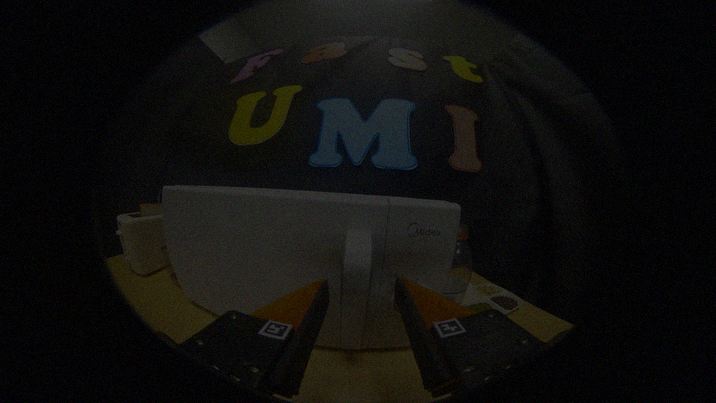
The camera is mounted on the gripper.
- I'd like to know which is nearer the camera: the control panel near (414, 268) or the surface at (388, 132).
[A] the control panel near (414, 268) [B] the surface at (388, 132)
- A
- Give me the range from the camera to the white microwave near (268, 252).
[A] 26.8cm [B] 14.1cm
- B
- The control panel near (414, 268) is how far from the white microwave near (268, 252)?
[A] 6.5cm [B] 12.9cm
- B
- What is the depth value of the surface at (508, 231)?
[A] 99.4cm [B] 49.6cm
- B
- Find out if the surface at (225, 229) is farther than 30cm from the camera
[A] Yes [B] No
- B
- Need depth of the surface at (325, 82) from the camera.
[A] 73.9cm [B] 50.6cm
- B
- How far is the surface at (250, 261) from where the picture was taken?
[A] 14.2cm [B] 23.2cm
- A
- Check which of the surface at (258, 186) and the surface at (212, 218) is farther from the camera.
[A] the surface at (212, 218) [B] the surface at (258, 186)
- B
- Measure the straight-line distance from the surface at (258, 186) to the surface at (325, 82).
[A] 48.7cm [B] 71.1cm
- A
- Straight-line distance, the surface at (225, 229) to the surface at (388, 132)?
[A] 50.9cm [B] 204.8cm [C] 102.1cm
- A
